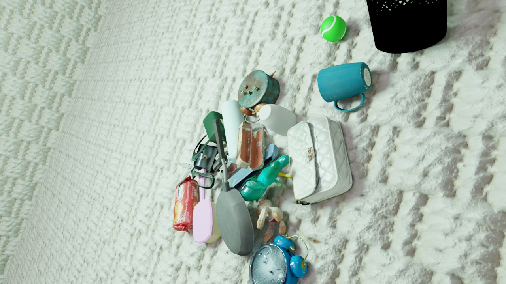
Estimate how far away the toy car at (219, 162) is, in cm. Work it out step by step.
Edge pixels: (227, 151), (213, 171)
Actual size parallel to the image plane ≈ 7.4 cm
Size in pixels = √((227 - 213)² + (171 - 151)²) = 24 px
Focal length ≈ 360 px
Depth = focal length · actual size / size in pixels = 360 · 7.4 / 24 = 111.0 cm
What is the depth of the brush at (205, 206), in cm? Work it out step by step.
Edge pixels: (198, 176), (210, 243)
Actual size parallel to the image plane ≈ 20.4 cm
Size in pixels = √((210 - 198)² + (243 - 176)²) = 68 px
Depth = focal length · actual size / size in pixels = 360 · 20.4 / 68 = 108.0 cm
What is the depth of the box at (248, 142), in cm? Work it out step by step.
Edge pixels: (247, 122), (243, 168)
Actual size parallel to the image plane ≈ 12.4 cm
Size in pixels = √((247 - 243)² + (168 - 122)²) = 46 px
Depth = focal length · actual size / size in pixels = 360 · 12.4 / 46 = 97.0 cm
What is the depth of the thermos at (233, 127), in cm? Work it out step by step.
Edge pixels: (227, 100), (236, 163)
Actual size parallel to the image plane ≈ 19.1 cm
Size in pixels = √((236 - 227)² + (163 - 100)²) = 64 px
Depth = focal length · actual size / size in pixels = 360 · 19.1 / 64 = 107.4 cm
